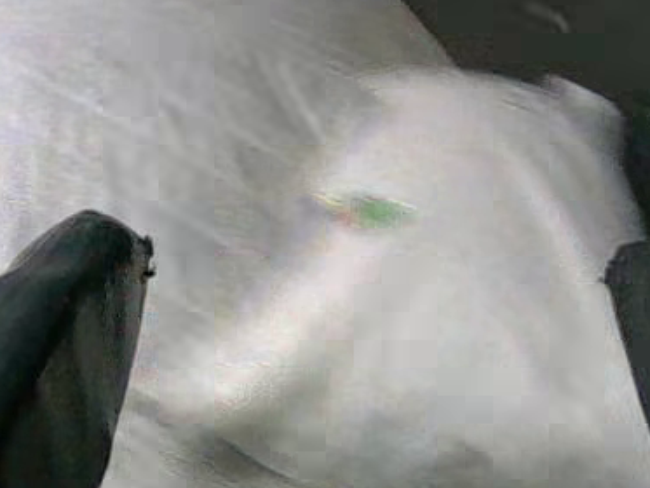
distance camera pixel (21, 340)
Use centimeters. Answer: 6.8
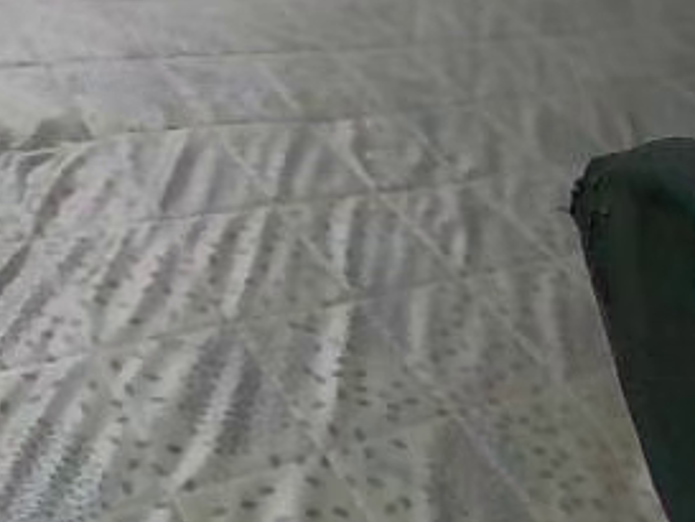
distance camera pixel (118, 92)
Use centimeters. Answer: 77.5
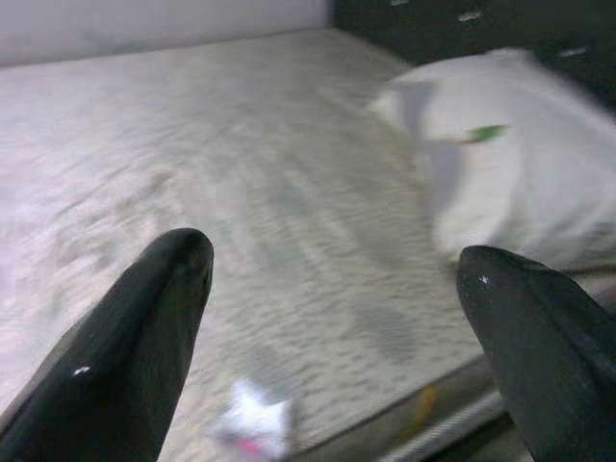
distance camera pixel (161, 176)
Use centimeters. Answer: 73.5
